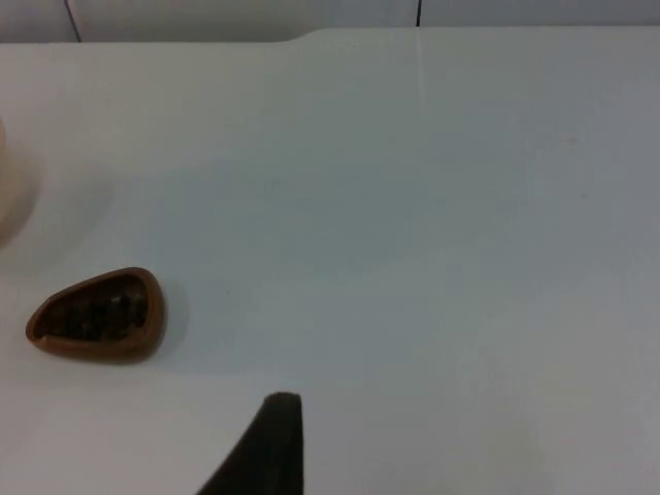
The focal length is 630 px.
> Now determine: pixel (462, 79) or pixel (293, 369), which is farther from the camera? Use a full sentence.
In terms of distance to the camera, between pixel (462, 79) and pixel (293, 369) the larger belongs to pixel (462, 79).
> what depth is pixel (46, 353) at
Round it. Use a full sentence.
The estimated depth of pixel (46, 353) from the camera is 18 in.
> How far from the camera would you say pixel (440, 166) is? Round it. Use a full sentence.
The range from the camera to pixel (440, 166) is 23 in.
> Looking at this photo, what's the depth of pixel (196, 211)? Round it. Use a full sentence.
Pixel (196, 211) appears at a camera distance of 21 in.
